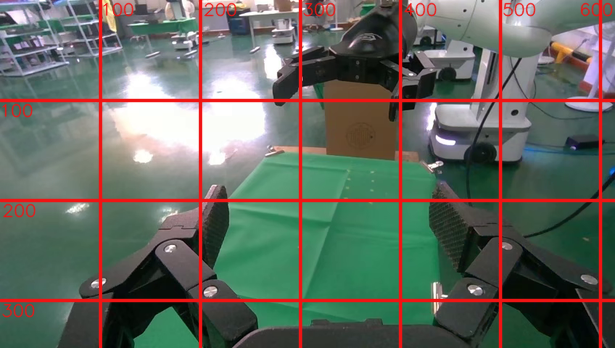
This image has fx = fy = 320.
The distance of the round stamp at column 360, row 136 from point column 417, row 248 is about 1004 millimeters.
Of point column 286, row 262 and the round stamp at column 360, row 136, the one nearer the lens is point column 286, row 262.
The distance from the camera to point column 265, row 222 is 822 millimeters.
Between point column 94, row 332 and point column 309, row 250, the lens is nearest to point column 94, row 332.
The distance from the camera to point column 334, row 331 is 72 millimeters.
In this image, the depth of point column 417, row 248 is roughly 746 millimeters.
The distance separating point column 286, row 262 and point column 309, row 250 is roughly 65 millimeters.
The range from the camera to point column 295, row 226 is 811 millimeters.
